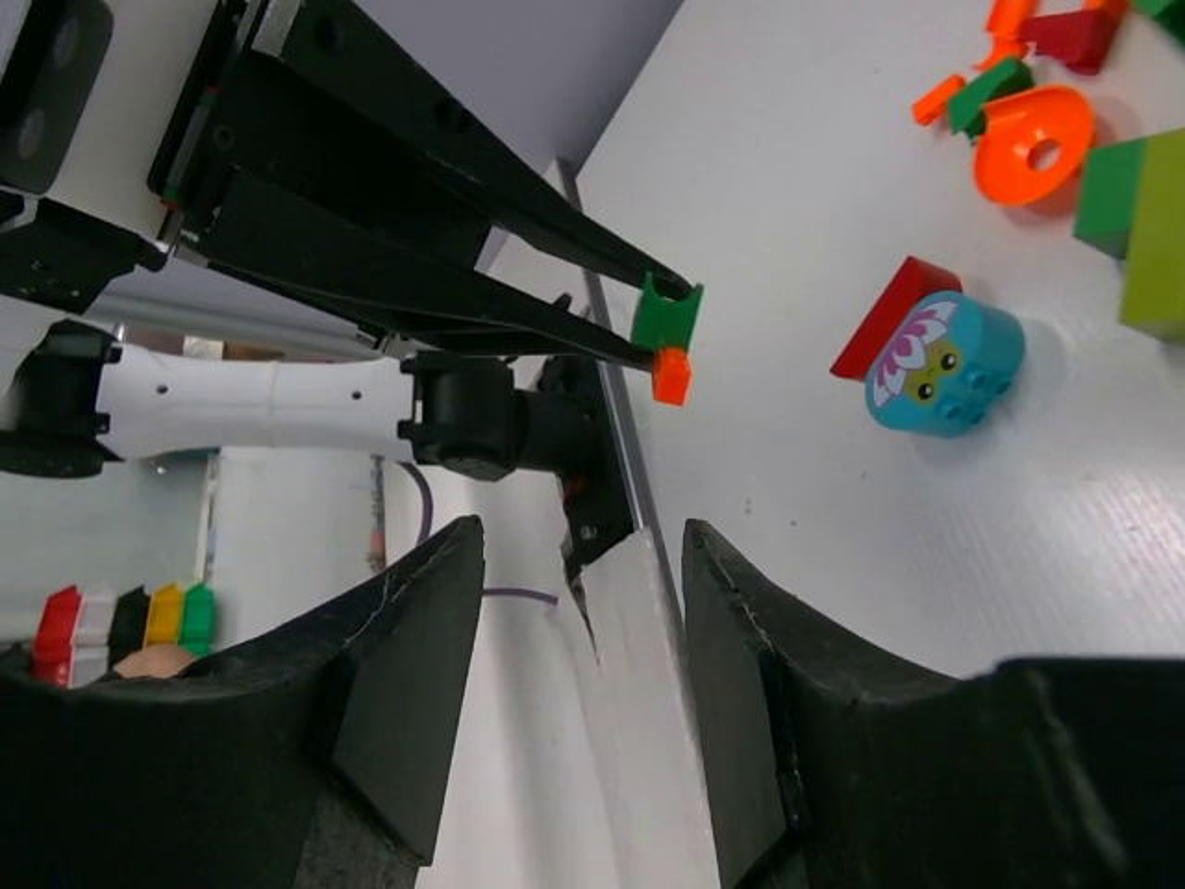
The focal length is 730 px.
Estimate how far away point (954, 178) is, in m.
0.336
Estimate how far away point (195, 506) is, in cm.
246.9
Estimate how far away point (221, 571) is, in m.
2.293
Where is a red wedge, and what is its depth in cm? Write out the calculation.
Location: (889, 319)
Edges: (831, 366), (941, 267)
Apparent size = sqrt((941 - 831)^2 + (366 - 267)^2) = 148 px
True size ≈ 6.3 cm
Depth = focal length * true size / apparent size = 730 * 6.3 / 148 = 31.1 cm
